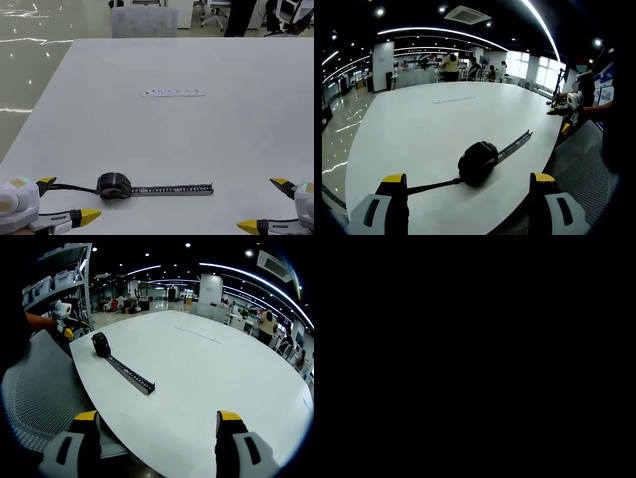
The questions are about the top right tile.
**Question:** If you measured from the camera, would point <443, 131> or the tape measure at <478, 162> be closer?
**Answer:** tape measure at <478, 162>

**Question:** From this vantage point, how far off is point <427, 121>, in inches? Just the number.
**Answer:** 15.2

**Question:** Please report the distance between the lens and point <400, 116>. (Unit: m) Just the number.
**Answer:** 0.392

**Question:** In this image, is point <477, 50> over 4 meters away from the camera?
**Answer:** Yes.

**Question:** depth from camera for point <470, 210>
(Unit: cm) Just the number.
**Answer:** 14.7

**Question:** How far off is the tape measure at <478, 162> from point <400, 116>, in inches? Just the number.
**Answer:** 16.5

